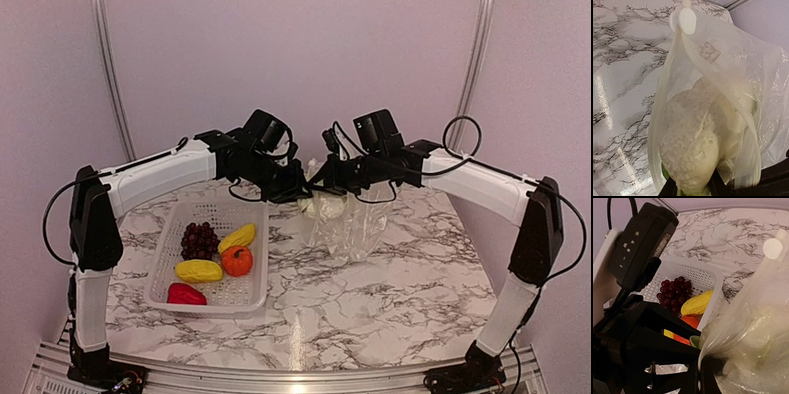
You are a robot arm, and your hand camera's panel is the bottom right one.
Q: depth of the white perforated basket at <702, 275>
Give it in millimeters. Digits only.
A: 324
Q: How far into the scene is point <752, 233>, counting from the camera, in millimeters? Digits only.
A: 353
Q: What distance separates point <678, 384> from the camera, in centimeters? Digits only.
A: 10.0
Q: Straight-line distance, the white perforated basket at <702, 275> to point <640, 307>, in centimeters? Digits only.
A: 22.9
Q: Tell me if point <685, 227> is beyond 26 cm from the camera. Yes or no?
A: Yes
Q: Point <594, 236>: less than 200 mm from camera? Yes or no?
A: No
